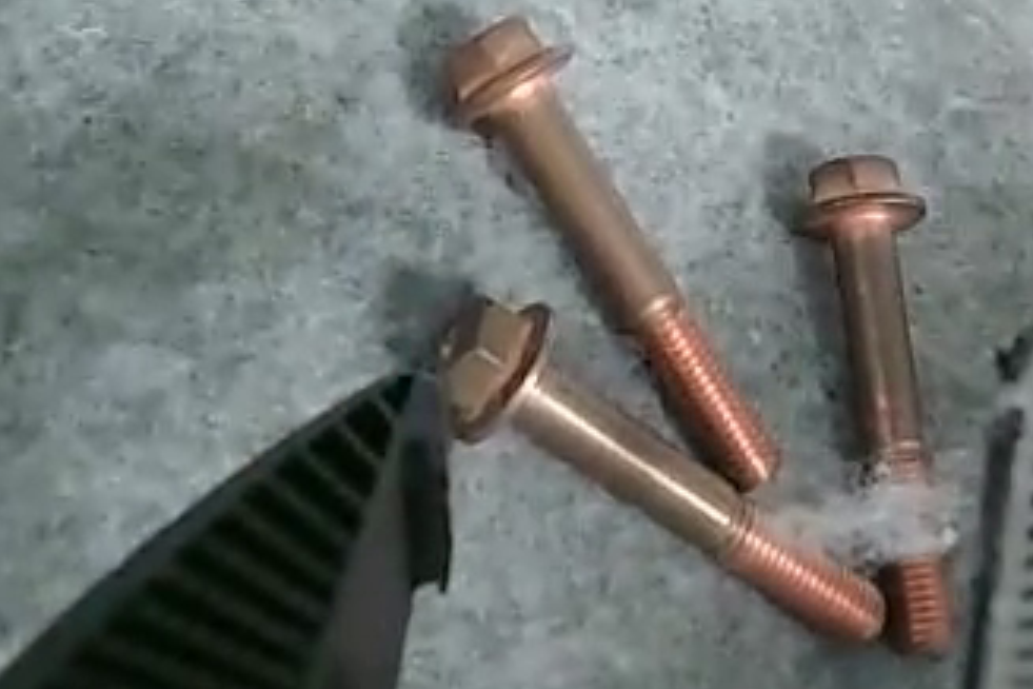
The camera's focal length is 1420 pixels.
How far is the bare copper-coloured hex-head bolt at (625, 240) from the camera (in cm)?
21.8
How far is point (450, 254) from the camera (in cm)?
21.0
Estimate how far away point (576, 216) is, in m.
0.216
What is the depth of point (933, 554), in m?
0.219
